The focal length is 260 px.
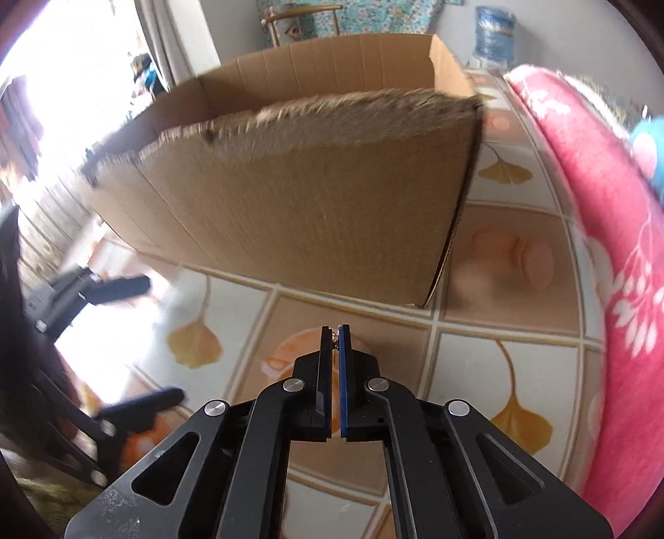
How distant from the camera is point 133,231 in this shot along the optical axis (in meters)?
0.158

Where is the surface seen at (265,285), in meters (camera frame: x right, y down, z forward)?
(-0.047, 0.008, 0.156)

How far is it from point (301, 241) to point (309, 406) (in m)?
0.065

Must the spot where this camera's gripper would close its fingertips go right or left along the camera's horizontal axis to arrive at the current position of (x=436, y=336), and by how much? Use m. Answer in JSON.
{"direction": "right", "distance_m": 0.049}

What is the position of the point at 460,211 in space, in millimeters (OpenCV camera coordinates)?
(37, -19, 70)

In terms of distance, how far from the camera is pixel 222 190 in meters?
0.087

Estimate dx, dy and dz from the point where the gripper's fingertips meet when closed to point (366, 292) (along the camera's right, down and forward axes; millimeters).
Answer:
(13, -26, 3)

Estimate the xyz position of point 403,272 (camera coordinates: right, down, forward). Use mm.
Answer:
(27, 0, 105)

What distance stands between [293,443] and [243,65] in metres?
0.350

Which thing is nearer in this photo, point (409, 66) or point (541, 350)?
point (541, 350)

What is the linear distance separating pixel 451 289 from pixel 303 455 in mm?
118

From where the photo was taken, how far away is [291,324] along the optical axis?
0.140 meters

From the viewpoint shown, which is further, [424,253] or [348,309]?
[348,309]

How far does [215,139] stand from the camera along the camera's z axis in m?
0.065

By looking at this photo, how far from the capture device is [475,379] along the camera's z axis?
4.14 inches

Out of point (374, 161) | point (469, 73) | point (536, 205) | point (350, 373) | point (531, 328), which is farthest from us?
point (469, 73)

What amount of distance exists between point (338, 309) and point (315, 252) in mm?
43

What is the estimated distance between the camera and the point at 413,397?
72 mm

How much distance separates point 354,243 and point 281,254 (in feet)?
0.135

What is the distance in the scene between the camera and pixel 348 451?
0.327ft

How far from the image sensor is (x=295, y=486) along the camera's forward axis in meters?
0.091

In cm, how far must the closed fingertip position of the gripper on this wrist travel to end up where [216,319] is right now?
8.3

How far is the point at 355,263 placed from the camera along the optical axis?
10.9 cm

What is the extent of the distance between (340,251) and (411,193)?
0.144 feet

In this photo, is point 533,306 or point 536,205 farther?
point 536,205

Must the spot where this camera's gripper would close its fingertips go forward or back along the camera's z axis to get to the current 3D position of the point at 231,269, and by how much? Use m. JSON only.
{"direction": "forward", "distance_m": 0.029}

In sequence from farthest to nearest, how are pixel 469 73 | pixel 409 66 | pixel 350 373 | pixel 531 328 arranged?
pixel 469 73
pixel 409 66
pixel 531 328
pixel 350 373
